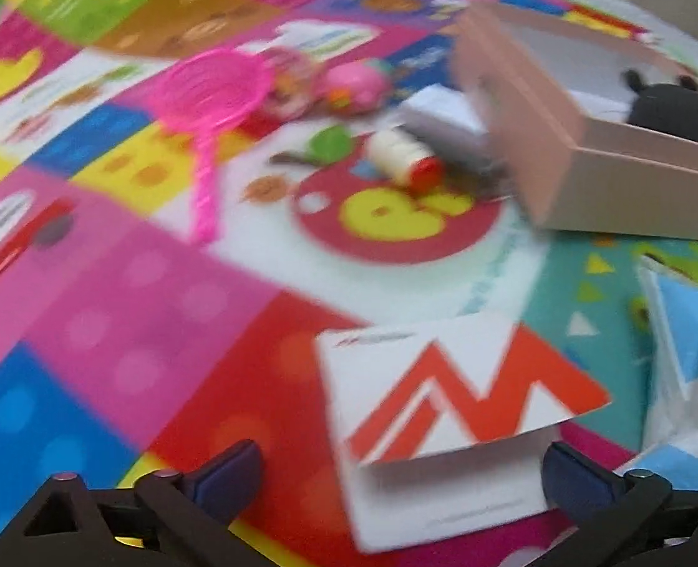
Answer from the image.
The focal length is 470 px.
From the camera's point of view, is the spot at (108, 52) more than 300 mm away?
Yep.
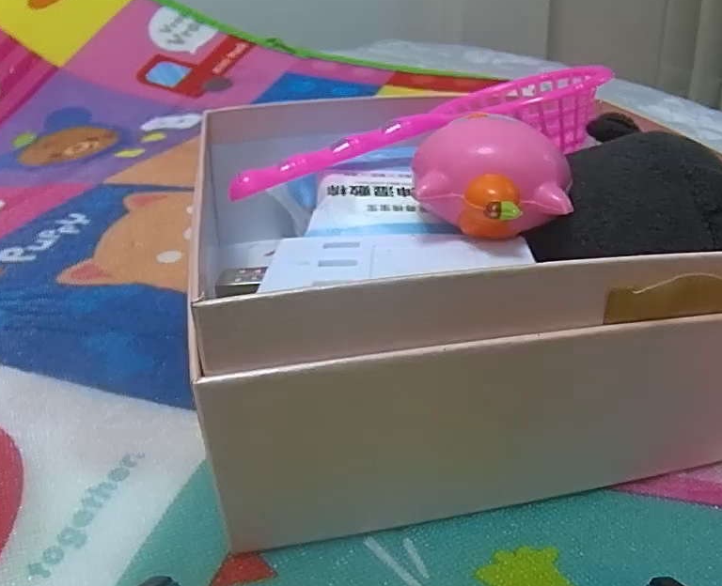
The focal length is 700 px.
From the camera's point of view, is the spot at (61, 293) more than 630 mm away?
Nope.
